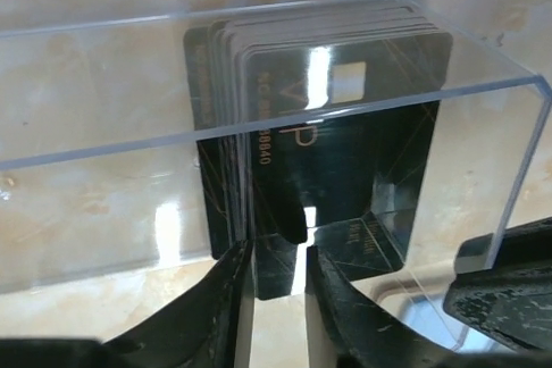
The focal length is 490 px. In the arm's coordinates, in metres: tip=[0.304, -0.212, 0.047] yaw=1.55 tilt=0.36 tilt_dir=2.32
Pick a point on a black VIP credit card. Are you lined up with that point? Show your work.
Black VIP credit card: pixel (336, 168)
Where the gripper would land: (273, 252)
Offset right in the image ≈ 0.018 m
Offset up in the image ≈ 0.027 m
Image right, in the arm's axes = (cos(yaw), sin(yaw)) = (cos(1.55), sin(1.55)) = (0.021, 1.000)
Image up, in the arm's axes = (-sin(yaw), cos(yaw)) = (-1.000, 0.021)
Move = offset right × image right + offset up × image up = 0.018 × (0.021, 1.000) + 0.027 × (-1.000, 0.021) = (-0.027, 0.019) m
Goal = tip + move = (0.304, -0.212) + (-0.027, 0.019) = (0.277, -0.193) m
Distance to move = √((-0.027)² + 0.019²) = 0.033 m
Lined up (within 0.02 m)? 0.033 ≥ 0.02, so no
